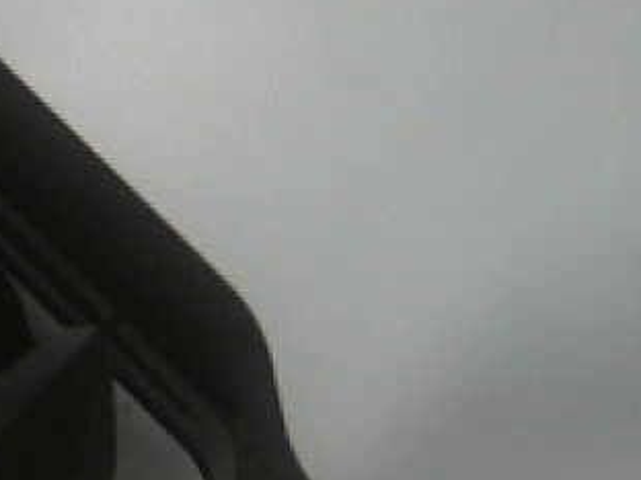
From the camera's point of view, is the surface at (9, 423) or the surface at (446, 81) farther away?
A: the surface at (9, 423)
B: the surface at (446, 81)
=> B
what's the real distance the surface at (305, 384) to the surface at (607, 298)
A: 9.1 centimetres
B: 4.2 centimetres
=> A
What is the distance between the surface at (584, 113) and the surface at (204, 111), measured point to point?
A: 11.2 centimetres
B: 48.6 centimetres
C: 23.3 centimetres
=> A
Estimate how far from the lens the surface at (372, 394) is.
A: 5.6 centimetres
B: 29.9 centimetres
C: 9.8 centimetres
D: 17.1 centimetres
=> B
please estimate depth for the surface at (607, 298)
A: 29.7 centimetres
B: 20.8 centimetres
C: 42.3 centimetres
D: 14.6 centimetres
=> A
